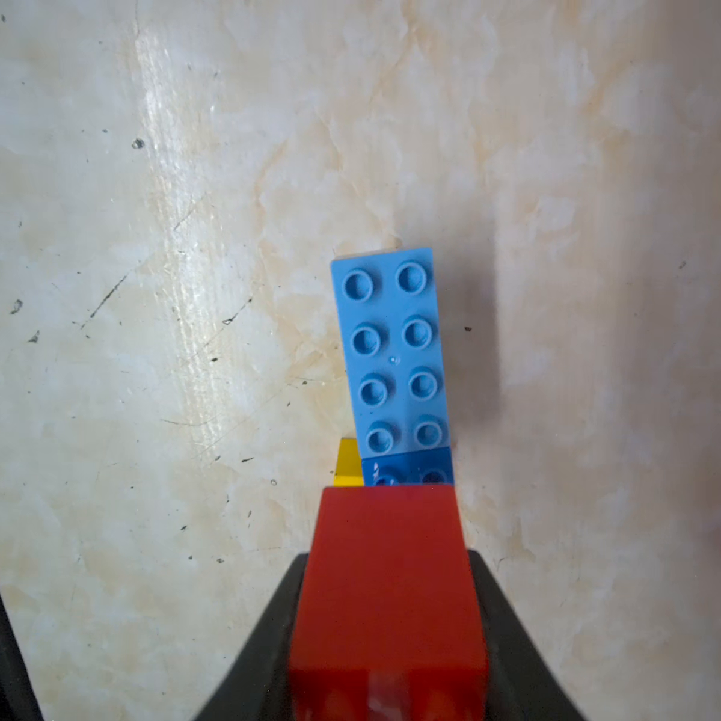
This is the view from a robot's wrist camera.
Input: Suppose one were moved onto the camera's line of sight to the other, both keeping their distances. Which of the blue brick located at (386, 284) or the red lego brick located at (386, 652) would do the blocking?
Output: The red lego brick.
Input: If objects were handed over in order from the top of the image to the bottom, which of the red lego brick located at (386, 652) or the blue brick located at (386, 284) would be handed over last?
Output: The red lego brick.
Input: If a background remover erased everything farther away than the nearer of the blue brick located at (386, 284) and the red lego brick located at (386, 652), would the blue brick located at (386, 284) survive?
Output: No.
